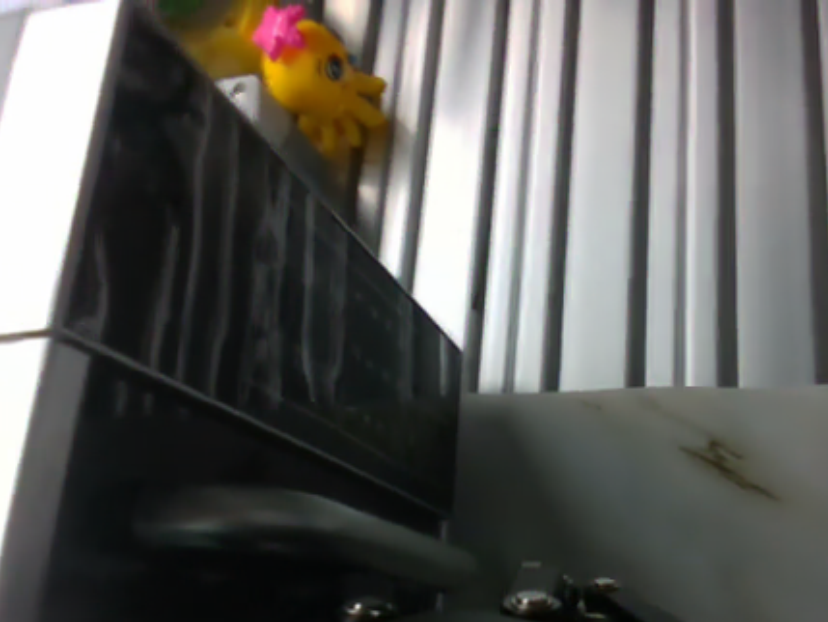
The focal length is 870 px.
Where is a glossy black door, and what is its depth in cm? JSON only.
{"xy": [244, 331], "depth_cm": 22.1}
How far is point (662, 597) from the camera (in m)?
0.362
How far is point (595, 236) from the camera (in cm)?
43.0
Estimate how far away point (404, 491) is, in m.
0.324
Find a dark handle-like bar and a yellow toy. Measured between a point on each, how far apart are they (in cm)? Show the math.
Dark handle-like bar: at (303, 532), depth ≈ 20.0 cm
Yellow toy: at (311, 78), depth ≈ 45.8 cm
Offset in the image plane ≈ 18.6 cm
Depth offset = 45.8 − 20.0 = 25.8 cm
Total distance = √(offset in the image plane² + depth offset²) = √(18.6² + 25.8²) = 31.8 cm
